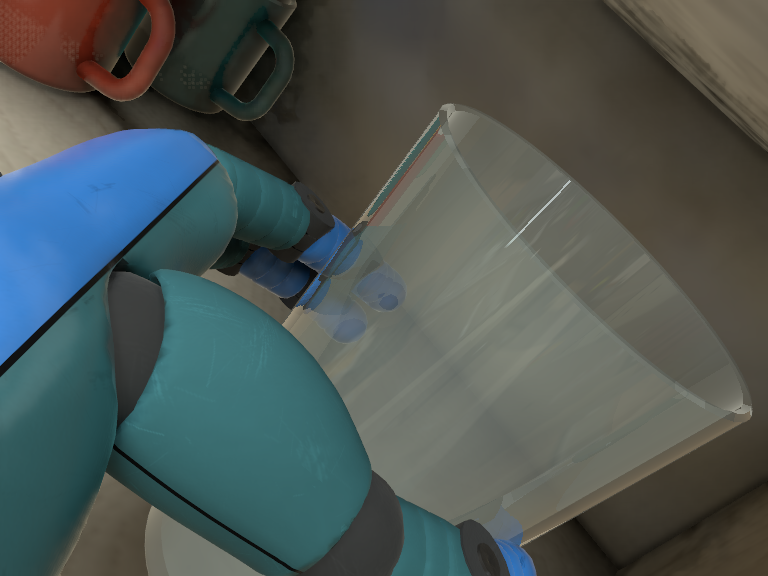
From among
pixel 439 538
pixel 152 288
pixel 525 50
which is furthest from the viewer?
pixel 525 50

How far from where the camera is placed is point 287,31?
45.1 centimetres

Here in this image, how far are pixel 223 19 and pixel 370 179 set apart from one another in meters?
0.13

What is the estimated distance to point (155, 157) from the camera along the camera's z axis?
109mm

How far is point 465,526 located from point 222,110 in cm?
39.2

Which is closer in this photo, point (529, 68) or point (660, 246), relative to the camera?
point (660, 246)

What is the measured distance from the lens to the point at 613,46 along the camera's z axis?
0.35 meters

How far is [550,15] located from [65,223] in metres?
0.34

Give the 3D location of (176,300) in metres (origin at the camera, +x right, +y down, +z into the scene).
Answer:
(-0.026, 0.002, 0.085)

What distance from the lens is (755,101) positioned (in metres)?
0.19

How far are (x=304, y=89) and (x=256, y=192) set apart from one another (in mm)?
324

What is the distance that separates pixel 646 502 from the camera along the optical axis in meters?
0.37

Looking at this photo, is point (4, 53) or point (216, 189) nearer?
point (216, 189)

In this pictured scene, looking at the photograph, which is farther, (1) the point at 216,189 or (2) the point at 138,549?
(2) the point at 138,549

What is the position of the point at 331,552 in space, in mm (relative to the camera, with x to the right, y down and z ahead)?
(-8, 38, 96)

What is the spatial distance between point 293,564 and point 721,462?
0.32 metres

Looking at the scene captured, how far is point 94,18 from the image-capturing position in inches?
12.58

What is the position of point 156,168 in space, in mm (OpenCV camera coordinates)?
(-37, -19, 107)

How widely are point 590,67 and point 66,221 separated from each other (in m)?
0.34

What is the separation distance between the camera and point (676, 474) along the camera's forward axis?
1.187 feet

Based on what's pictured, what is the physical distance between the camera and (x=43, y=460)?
0.06 m

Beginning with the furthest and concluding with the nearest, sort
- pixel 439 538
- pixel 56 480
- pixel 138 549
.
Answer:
pixel 138 549
pixel 439 538
pixel 56 480

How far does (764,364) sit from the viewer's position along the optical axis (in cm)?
33.5
